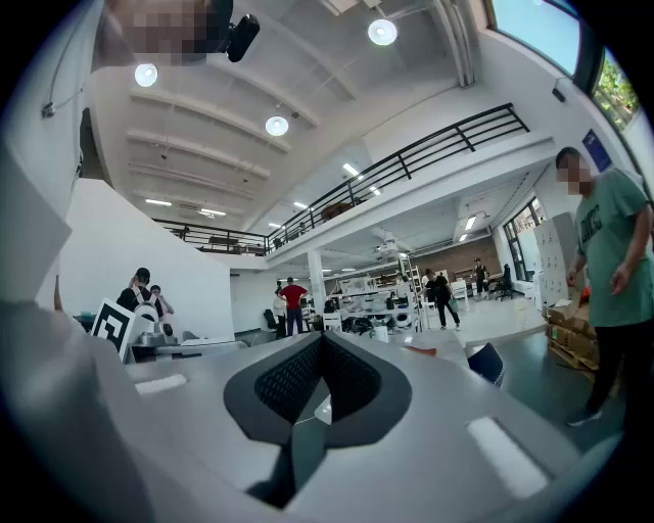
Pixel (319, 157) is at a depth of 405 centimetres.
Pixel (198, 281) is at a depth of 256 centimetres.
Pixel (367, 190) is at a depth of 329 centimetres.
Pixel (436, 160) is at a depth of 213 centimetres.
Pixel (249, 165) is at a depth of 509 centimetres.
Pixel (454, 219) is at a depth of 345 centimetres.
